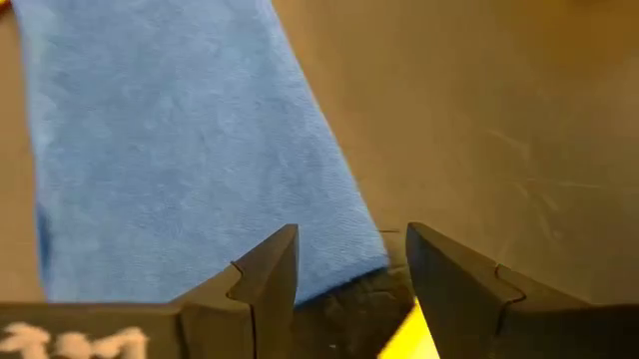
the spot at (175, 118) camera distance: 168 mm
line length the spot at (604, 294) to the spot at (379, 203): 95 mm
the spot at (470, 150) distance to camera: 150 mm
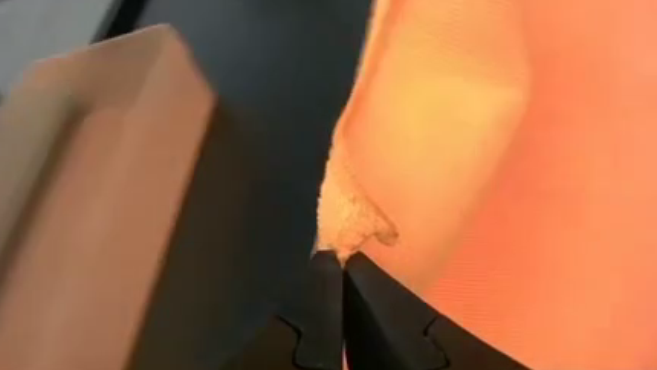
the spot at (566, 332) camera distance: 205 mm
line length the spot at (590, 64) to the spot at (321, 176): 156 mm
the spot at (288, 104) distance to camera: 354 mm
